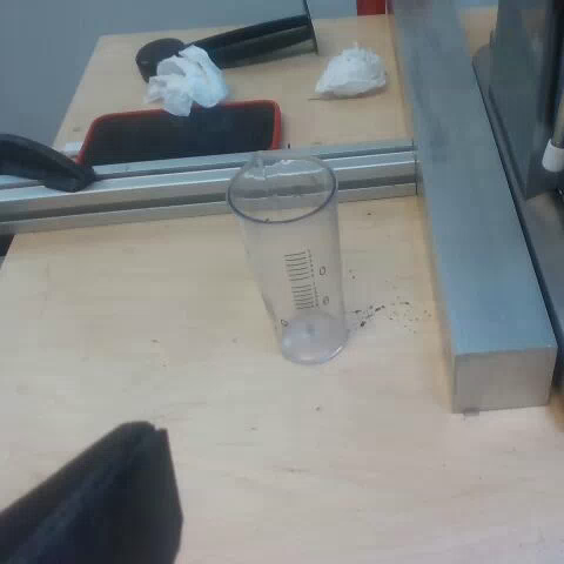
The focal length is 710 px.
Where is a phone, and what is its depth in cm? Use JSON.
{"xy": [236, 126], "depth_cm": 54.9}
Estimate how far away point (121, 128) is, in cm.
55.5
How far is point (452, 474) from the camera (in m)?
0.355
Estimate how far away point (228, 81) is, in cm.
61.9
